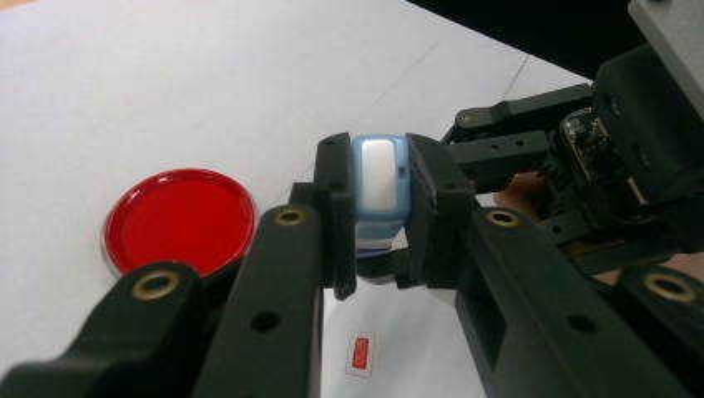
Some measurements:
Input: What's the depth to the blue-and-white block seen at column 379, row 178? (in centimeters) Answer in JSON.
Output: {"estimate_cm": 10.4}
Input: Could you check if the surface at column 308, row 120 is closer to the camera than 60 cm? Answer in JSON.
Output: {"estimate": true}
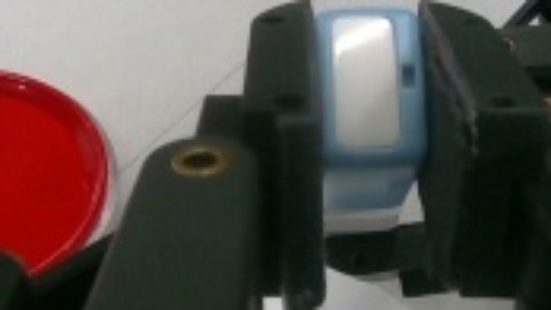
Input: What's the depth to the small blue-and-white case seen at column 368, row 109? (in centimeters) Answer in JSON.
Output: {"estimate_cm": 10.2}
Input: Could you check if the surface at column 486, row 229 is closer to the camera than 5 cm? Answer in JSON.
Output: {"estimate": false}
